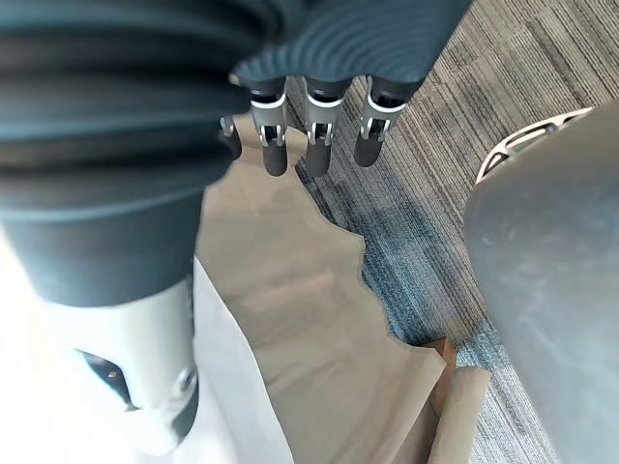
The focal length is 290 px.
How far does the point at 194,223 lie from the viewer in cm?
6.4

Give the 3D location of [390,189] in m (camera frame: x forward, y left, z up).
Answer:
(0.598, -0.181, 0.110)

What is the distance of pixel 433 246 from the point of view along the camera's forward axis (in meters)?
0.581

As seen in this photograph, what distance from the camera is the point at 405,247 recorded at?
1.968ft

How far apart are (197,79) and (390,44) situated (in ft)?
0.159

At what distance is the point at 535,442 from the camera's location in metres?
0.571

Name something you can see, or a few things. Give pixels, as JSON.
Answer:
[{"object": "tan bed skirt", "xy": [291, 320]}]

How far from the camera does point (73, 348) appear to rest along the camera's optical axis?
63mm

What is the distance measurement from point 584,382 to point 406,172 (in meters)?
0.569

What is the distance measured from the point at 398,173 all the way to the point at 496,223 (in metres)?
0.550

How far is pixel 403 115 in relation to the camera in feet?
1.875

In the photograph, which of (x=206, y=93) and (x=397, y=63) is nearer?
(x=206, y=93)

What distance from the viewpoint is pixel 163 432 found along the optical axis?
7.6 cm

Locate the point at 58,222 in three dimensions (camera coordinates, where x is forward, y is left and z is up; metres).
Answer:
(0.048, 0.040, 0.003)

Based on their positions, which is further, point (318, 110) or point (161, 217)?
point (318, 110)

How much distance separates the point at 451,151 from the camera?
54.9cm

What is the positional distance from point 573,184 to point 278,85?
0.098 meters

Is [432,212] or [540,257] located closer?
[540,257]
